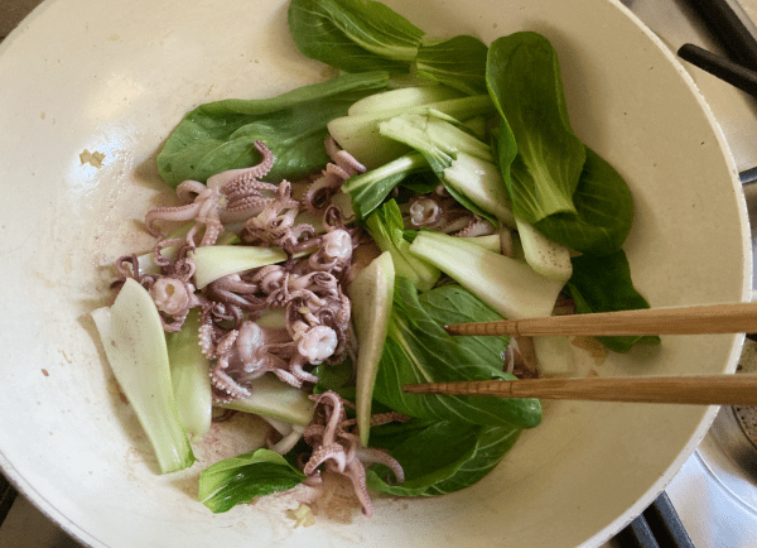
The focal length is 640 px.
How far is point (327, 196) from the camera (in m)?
0.268
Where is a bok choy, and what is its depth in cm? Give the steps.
Pixel: (145, 371)
Edges: (120, 291), (176, 470)
Size in pixels = sqrt((176 - 120)^2 + (470 - 291)^2) = 188 px
Real size: about 6.9 cm
Distance = focal length * real size / size in pixels = 640 * 6.9 / 188 = 23.5 cm
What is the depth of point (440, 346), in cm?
22.3
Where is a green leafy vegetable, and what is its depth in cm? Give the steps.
Pixel: (264, 123)
Edges: (158, 163), (385, 85)
Size in pixels = sqrt((385 - 158)^2 + (163 - 85)^2) = 240 px
Real size: about 10.2 cm
Distance = focal length * real size / size in pixels = 640 * 10.2 / 240 = 27.2 cm
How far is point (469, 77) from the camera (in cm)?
26.5
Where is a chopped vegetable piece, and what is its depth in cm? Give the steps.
Pixel: (370, 332)
Edges: (362, 443), (377, 256)
Size in pixels = sqrt((377 - 362)^2 + (443 - 256)^2) = 188 px
Real size: about 6.9 cm
Distance = focal length * real size / size in pixels = 640 * 6.9 / 188 = 23.5 cm
